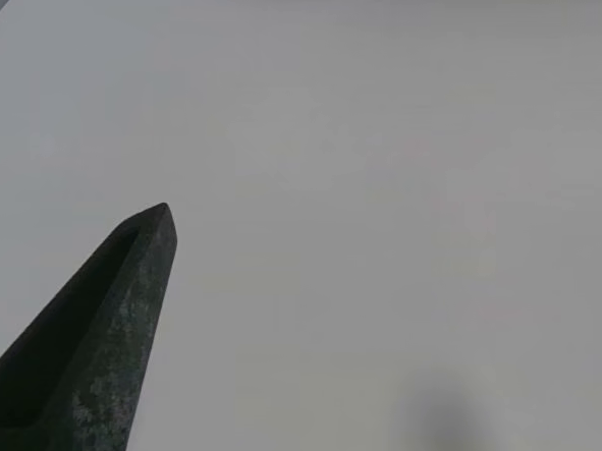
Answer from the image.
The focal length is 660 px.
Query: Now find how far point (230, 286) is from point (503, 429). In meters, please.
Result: 0.111 meters
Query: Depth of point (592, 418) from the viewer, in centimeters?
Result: 18.3 centimeters
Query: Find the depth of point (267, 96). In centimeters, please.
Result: 33.9 centimeters
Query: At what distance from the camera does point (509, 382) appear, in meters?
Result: 0.197 meters
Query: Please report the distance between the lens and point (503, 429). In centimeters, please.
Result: 18.6 centimeters
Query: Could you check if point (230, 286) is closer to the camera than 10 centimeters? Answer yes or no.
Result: no
